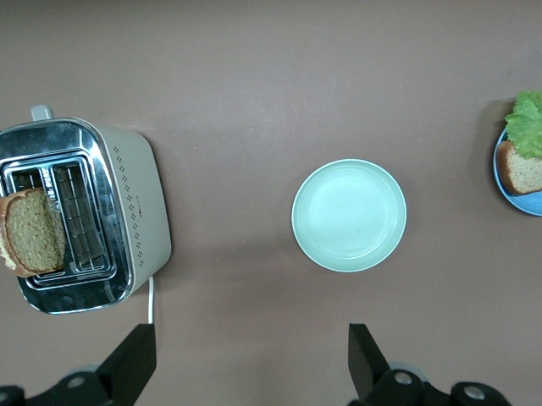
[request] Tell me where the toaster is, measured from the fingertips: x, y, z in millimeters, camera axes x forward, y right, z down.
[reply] (240, -209, -104)
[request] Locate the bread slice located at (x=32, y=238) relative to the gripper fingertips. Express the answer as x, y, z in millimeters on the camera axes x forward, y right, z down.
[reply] (231, -283, -23)
